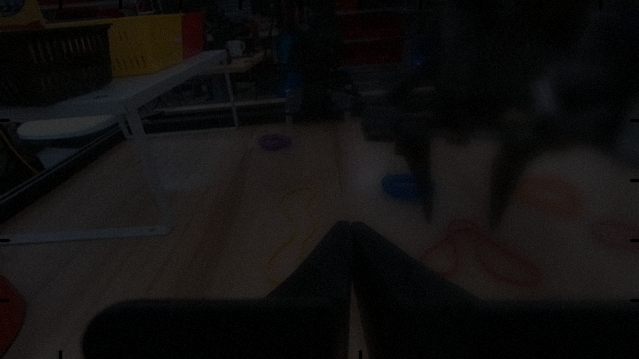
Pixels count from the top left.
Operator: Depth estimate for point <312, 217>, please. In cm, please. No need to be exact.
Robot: 33 cm
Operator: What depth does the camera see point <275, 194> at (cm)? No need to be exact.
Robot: 38 cm
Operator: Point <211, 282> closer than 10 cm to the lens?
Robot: No
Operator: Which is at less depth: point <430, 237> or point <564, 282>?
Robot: Point <564, 282>
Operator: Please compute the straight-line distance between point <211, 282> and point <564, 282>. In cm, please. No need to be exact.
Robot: 27 cm
